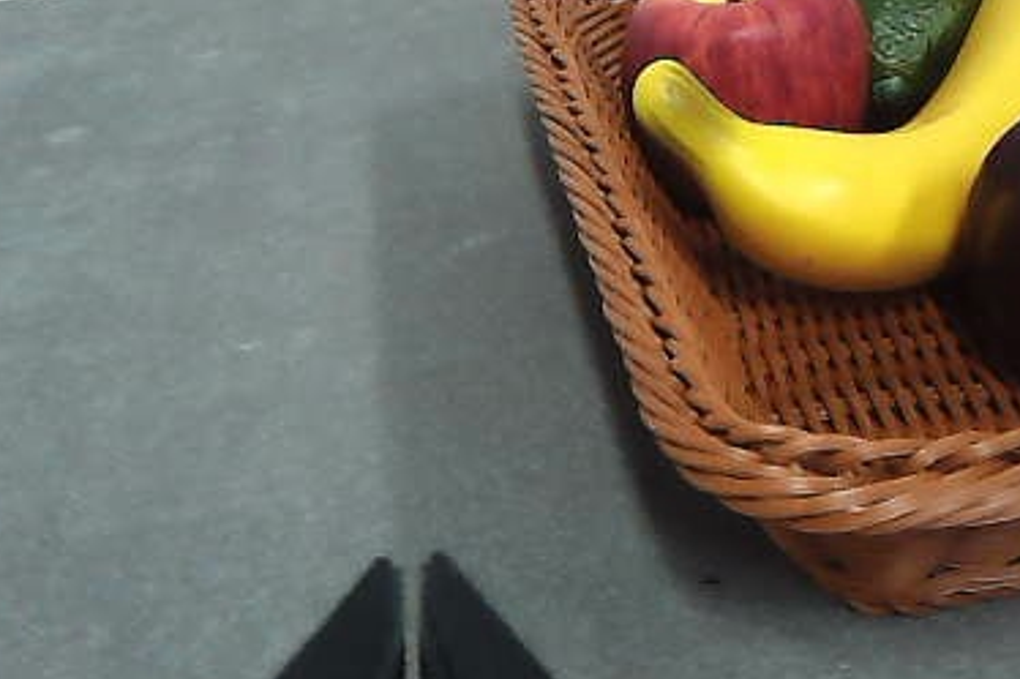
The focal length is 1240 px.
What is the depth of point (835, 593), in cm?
25.2
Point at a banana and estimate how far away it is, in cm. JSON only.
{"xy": [838, 211], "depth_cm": 29.4}
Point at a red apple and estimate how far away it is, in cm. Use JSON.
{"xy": [759, 14], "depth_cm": 33.1}
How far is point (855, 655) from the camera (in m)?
0.246
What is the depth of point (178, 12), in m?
0.651
